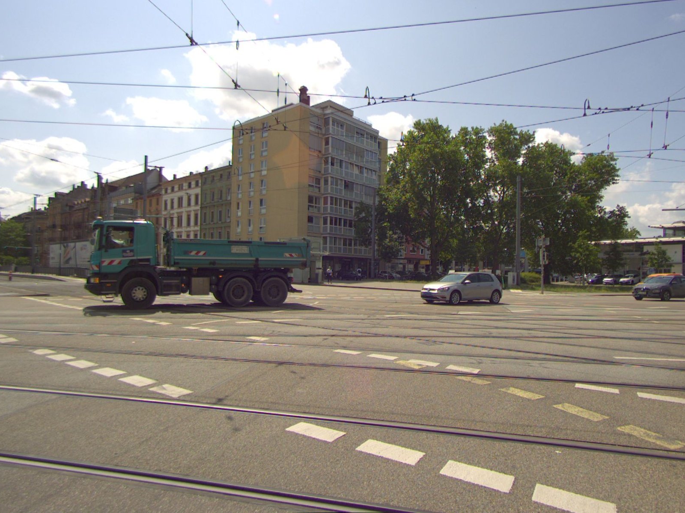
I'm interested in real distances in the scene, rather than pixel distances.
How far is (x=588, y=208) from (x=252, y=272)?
164 feet

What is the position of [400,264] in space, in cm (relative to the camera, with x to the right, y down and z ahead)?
(1037, 142, 7570)

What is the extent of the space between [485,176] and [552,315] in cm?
3948

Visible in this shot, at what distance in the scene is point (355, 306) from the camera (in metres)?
15.0

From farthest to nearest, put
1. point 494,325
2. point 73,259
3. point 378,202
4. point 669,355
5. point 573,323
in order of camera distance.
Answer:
point 378,202
point 73,259
point 573,323
point 494,325
point 669,355

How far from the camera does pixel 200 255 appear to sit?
14.8 metres

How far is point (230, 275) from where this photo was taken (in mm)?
15895

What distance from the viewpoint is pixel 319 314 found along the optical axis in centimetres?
1242

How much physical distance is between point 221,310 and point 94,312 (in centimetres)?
346

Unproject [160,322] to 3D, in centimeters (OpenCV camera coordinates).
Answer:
(-438, 152, 1014)

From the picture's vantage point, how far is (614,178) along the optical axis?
5486 centimetres

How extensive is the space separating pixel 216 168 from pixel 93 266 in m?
35.1

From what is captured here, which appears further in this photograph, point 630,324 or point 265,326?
point 630,324

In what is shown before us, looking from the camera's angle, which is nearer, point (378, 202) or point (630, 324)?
point (630, 324)

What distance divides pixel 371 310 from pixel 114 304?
8786mm

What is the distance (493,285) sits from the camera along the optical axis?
19.8 meters

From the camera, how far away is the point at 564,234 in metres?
51.6

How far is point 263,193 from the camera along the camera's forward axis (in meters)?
61.1

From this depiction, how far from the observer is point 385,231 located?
48908mm

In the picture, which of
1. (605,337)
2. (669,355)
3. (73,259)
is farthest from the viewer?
(73,259)

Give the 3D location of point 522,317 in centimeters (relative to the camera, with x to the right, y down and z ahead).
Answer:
(531, 174, 1239)

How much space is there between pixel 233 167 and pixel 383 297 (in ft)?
172

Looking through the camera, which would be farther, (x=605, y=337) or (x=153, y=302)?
(x=153, y=302)
